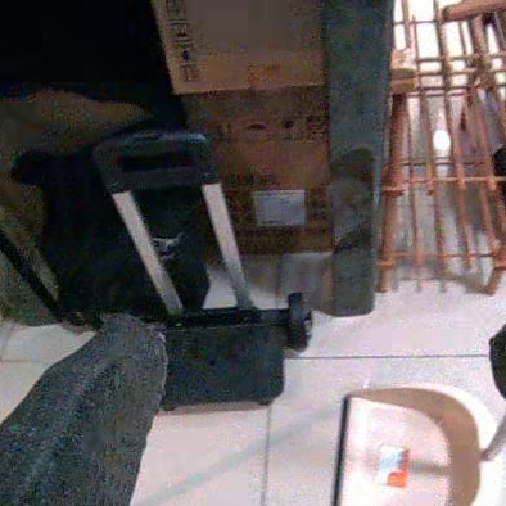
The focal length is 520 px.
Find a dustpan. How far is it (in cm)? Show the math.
Pixel: (415, 478)
Edges: (338, 460), (500, 460)
Size in the image = 500 - 338 = 162 px
Real size ~ 24.5 cm
Depth = focal length * real size / size in the image = 520 * 24.5 / 162 = 78.6 cm
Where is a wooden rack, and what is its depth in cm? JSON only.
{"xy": [484, 52], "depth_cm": 68.7}
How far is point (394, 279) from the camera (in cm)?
105.1
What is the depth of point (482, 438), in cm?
78.0
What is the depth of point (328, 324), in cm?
100.5
